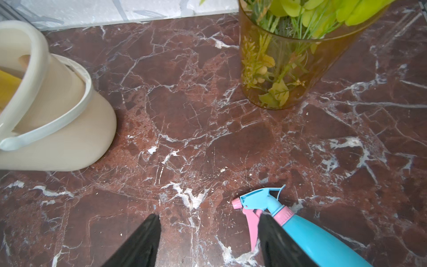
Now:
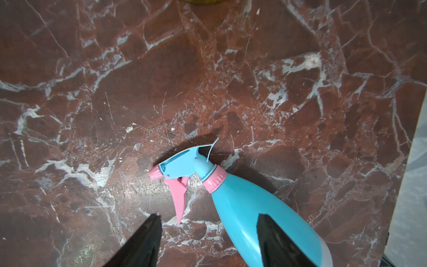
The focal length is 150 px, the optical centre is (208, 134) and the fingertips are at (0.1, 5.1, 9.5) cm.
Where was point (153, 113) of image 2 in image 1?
[239, 162]
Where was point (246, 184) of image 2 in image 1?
[312, 226]
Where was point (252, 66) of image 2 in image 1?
[306, 141]
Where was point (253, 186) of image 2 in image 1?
[319, 229]
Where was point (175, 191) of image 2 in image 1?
[250, 220]
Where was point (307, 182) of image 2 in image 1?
[383, 252]
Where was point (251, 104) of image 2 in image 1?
[309, 165]
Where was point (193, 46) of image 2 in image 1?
[267, 128]
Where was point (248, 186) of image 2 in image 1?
[314, 228]
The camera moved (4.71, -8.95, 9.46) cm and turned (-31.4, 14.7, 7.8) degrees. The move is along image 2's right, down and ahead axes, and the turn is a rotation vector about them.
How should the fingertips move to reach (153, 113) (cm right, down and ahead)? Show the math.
Same point in image 1: (239, 162)
Lens distortion: small
Without the rotation = (239, 162) rotated by (31.4, -14.7, -7.8) degrees = (198, 75)
Parallax in x = 198 - 153 = 45 px
Pixels from centre = 198 - 208 = -10 px
Depth = (focal length * move right - pixels from centre * move ahead) / parallax = (150 * 4.71 - (-10) * 9.46) / 45 = (706.5 - (-94.6)) / 45 = 801.1 / 45 = 17.8 cm
Right of the camera = (x - centre x) * depth / focal length = (153 - 208) * 17.8 / 150 = -6.5 cm
Down from the camera = (y - centre y) * depth / focal length = (113 - 134) * 17.8 / 150 = -2.5 cm
From the fingertips = (right, down, depth) - fingertips = (-6.5, -2.5, 17.8) - (0.1, 5.1, 9.5) = (-6.6, -7.6, 8.3) cm
Between the fingers? no
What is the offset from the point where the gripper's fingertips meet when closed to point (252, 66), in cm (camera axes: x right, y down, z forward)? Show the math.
Same point in image 1: (306, 141)
Lens distortion: small, but non-square pixels can throw off triangulation
Depth by eye ~ 18.2 cm
Right of the camera ~ 5.3 cm
Down from the camera ~ -7.7 cm
From the fingertips = (right, down, depth) - fingertips = (5.3, -7.7, 18.2) - (0.1, 5.1, 9.5) = (5.2, -12.8, 8.7) cm
Between the fingers? no
